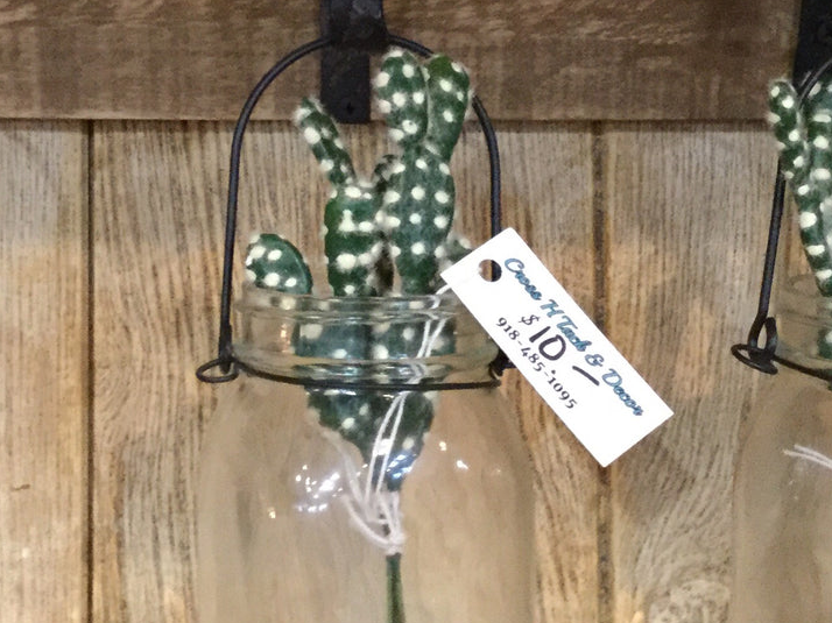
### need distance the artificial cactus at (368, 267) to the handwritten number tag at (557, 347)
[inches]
Approximately 2in.

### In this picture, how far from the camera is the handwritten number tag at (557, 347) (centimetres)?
Approximately 51cm.

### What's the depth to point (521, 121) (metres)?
Depth: 0.58m.

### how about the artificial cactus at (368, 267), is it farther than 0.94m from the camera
no

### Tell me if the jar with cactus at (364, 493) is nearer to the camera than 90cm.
yes

